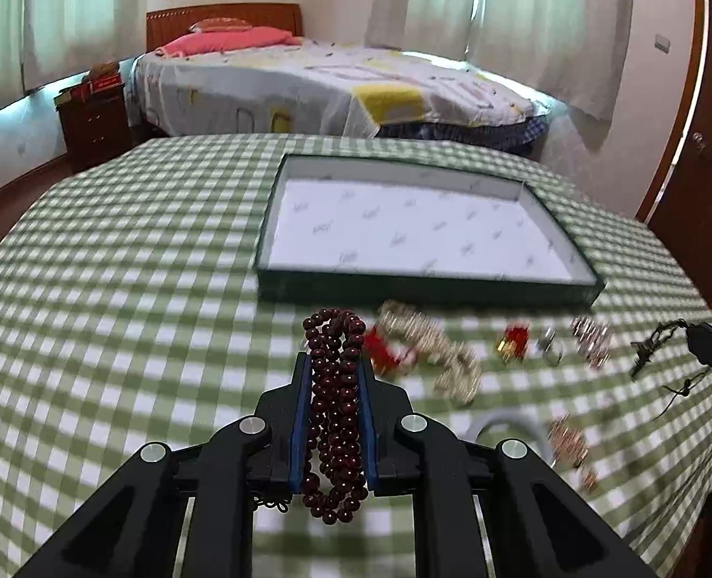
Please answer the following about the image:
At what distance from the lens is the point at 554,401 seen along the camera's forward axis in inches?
8.15

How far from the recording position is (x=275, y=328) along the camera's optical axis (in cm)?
22.9

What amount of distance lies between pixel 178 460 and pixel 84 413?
16.4cm

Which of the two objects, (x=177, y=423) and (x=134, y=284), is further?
(x=134, y=284)

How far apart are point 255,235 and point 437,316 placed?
7.20 inches

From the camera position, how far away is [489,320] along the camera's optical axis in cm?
25.9

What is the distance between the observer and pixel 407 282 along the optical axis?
0.237 m

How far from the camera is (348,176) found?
39.0 centimetres

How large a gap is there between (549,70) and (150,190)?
71.29 inches

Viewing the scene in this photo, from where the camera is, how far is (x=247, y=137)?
54.2 cm

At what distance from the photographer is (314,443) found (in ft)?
0.347

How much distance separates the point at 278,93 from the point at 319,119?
166mm

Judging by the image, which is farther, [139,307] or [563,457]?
[139,307]

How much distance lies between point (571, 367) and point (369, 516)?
8.05 inches

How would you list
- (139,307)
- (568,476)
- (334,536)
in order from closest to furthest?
(334,536), (568,476), (139,307)

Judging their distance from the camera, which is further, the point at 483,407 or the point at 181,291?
the point at 181,291

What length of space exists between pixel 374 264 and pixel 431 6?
2030 mm

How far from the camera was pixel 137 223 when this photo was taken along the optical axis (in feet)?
0.971

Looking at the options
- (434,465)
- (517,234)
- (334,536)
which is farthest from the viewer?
(517,234)

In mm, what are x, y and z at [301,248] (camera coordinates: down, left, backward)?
(-36, 49, -292)

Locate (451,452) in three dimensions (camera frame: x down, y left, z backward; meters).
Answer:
(0.039, -0.023, -0.068)

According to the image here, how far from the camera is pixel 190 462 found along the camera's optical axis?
0.067 meters

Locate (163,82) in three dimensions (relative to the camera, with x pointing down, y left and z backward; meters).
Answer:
(-1.002, 0.914, -1.143)
